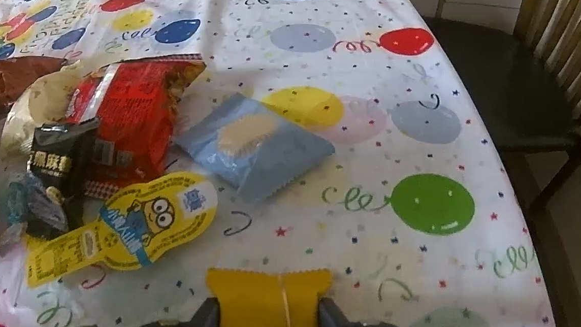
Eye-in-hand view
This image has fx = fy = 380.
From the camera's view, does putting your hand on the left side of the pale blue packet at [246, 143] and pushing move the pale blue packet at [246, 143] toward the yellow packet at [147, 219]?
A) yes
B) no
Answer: B
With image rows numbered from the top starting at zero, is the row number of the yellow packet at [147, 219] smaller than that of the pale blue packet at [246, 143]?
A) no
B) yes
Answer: A
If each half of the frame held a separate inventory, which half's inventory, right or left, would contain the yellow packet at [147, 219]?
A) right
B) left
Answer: B
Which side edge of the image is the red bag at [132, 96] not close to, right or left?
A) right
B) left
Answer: A
